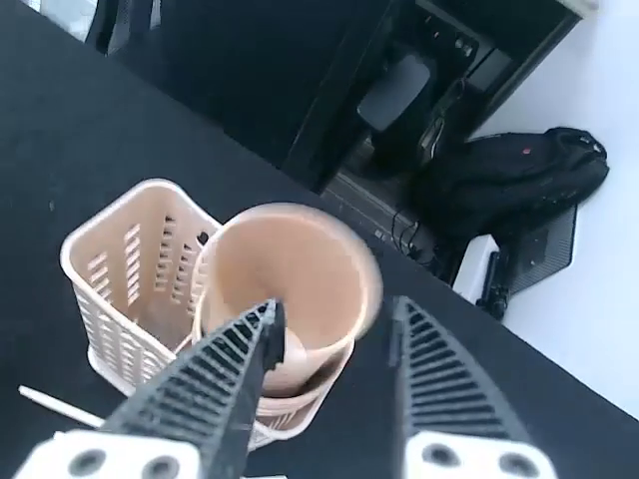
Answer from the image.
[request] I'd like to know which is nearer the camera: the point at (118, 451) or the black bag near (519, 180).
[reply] The point at (118, 451)
